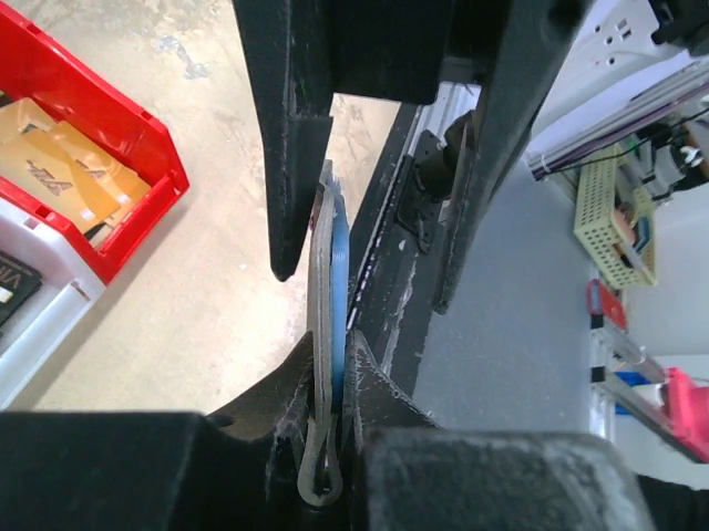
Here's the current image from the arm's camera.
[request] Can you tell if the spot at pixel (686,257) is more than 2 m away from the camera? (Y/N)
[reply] Y.
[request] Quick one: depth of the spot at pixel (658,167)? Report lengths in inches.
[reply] 51.3 in, roughly.
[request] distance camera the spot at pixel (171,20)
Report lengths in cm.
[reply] Roughly 47.4 cm.
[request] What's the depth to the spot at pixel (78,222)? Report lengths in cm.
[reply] Approximately 34.6 cm.
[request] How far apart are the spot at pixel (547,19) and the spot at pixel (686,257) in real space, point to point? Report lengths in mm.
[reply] Around 3465 mm, point to point.
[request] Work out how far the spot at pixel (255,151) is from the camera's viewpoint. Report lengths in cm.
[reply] The depth is 49.2 cm.
